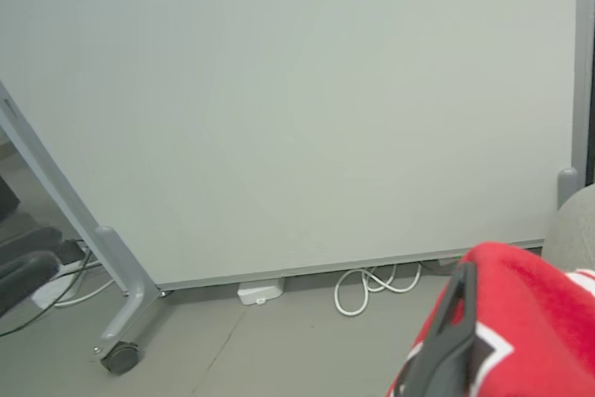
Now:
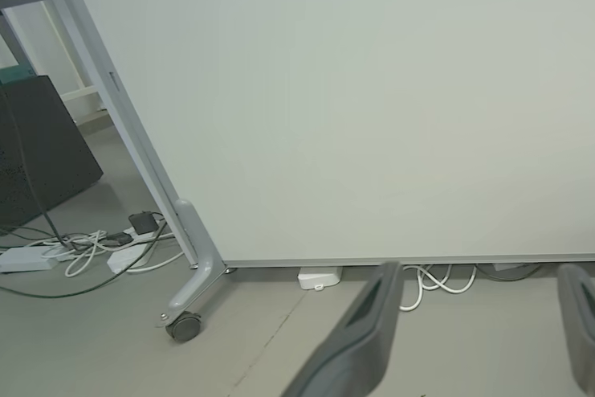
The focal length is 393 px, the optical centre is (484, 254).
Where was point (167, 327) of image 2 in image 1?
[102, 360]
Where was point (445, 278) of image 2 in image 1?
[390, 278]
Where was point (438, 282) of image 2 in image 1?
[384, 283]
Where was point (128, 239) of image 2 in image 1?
[54, 270]
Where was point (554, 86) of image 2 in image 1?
[472, 81]
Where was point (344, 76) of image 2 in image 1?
[257, 85]
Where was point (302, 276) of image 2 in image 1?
[242, 291]
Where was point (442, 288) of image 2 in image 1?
[388, 289]
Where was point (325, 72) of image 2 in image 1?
[236, 82]
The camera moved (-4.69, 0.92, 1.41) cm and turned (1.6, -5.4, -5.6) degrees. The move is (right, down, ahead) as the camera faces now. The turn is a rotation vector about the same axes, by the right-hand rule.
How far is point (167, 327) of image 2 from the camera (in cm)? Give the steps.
Match in image 1: (102, 360)
Lens distortion: too large to triangulate
Estimated depth ≈ 78.1 cm
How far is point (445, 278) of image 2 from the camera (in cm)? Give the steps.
Match in image 1: (390, 278)
Lens distortion: small
With the camera's turn undone = (390, 278) rotated by (-1.6, 5.4, 5.6) degrees = (426, 281)
Parallax in x = 426 − 445 = -19 px
Pixels from centre = 426 − 484 = -58 px
Depth = (focal length × move right − pixels from centre × move ahead) ÷ parallax = (393 × (-4.69) − (-58) × 1.41) ÷ (-19) = (-1843.17 − (-81.78)) ÷ (-19) = -1761.39 ÷ (-19) = 92.7 cm
